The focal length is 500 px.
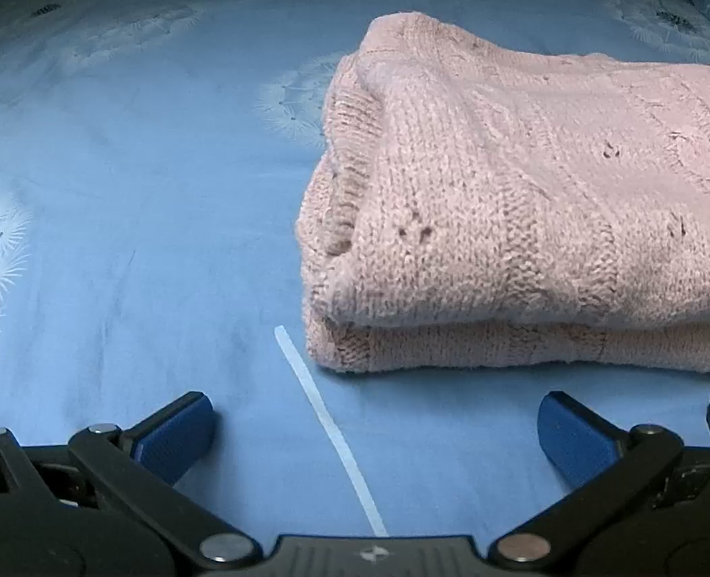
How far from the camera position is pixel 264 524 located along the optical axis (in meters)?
0.129

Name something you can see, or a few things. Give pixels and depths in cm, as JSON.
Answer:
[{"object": "blue bed sheet", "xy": [108, 141], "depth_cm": 29.1}, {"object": "pink knitted sweater", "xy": [587, 209], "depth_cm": 12.0}]

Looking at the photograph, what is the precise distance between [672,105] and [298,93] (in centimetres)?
22.1

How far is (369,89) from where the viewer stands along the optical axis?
170 millimetres

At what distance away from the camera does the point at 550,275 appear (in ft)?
0.375

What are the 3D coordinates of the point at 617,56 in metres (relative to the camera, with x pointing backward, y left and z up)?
(-0.341, -0.214, 0.190)

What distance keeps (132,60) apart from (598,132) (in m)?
0.393

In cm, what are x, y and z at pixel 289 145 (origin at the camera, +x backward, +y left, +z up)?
(-26.0, 3.6, 7.6)

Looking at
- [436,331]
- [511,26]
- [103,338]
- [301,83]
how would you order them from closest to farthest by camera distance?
1. [436,331]
2. [103,338]
3. [301,83]
4. [511,26]

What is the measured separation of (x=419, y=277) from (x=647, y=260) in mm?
61

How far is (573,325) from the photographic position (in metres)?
0.141

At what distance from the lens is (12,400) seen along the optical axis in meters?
0.157

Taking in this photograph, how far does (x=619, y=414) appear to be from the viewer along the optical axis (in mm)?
142

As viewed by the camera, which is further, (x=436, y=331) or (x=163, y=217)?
(x=163, y=217)

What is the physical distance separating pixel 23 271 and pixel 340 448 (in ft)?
0.584

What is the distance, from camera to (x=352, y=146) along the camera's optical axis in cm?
14.7

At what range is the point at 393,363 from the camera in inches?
6.13

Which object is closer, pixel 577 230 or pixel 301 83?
pixel 577 230
